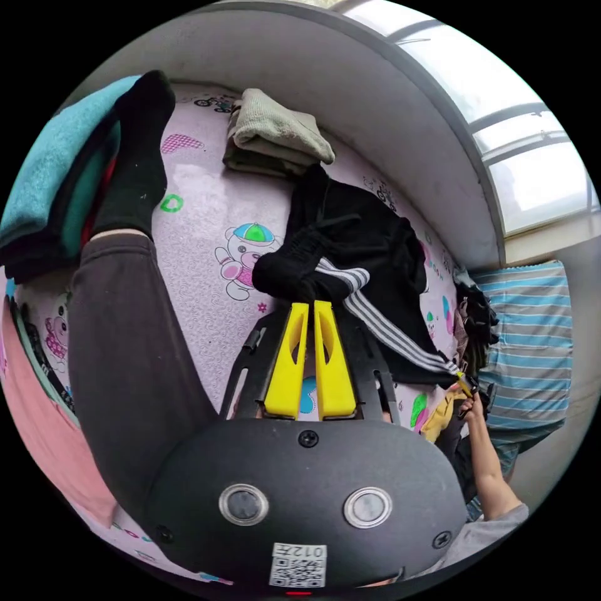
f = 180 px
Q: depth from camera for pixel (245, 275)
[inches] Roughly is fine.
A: 11 inches
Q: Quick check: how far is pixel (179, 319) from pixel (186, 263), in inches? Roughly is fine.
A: 3 inches
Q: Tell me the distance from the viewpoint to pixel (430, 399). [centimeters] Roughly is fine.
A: 56 centimeters
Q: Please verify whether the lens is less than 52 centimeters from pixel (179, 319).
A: yes
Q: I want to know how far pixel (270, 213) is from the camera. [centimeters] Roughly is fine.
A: 31 centimeters
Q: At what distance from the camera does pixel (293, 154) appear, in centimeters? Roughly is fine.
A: 28 centimeters
